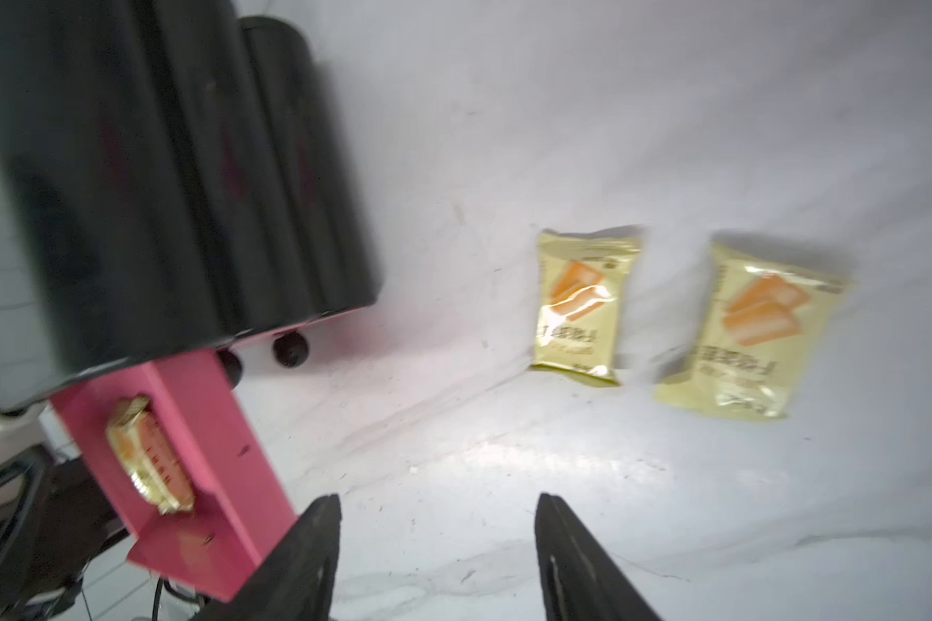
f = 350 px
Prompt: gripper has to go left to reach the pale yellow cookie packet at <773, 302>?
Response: nope

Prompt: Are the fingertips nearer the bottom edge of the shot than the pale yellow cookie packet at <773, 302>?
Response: yep

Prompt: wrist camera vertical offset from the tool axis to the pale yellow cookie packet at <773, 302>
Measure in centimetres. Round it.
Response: up by 2 cm

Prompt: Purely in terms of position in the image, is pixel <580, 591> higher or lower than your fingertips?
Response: lower

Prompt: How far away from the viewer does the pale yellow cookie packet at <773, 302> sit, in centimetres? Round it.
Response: 15 cm

